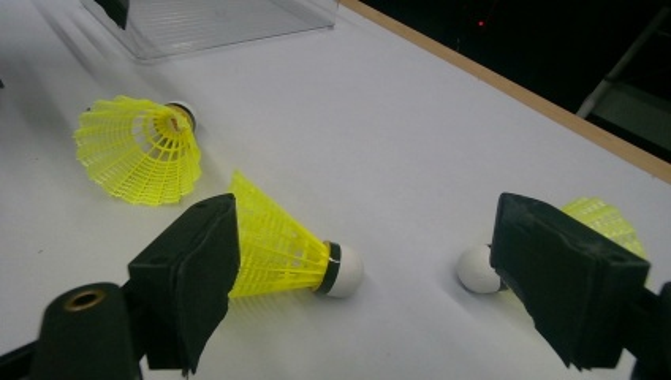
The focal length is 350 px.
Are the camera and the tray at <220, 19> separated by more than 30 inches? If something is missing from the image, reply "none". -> no
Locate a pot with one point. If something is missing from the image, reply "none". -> none
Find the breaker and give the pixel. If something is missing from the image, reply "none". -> none
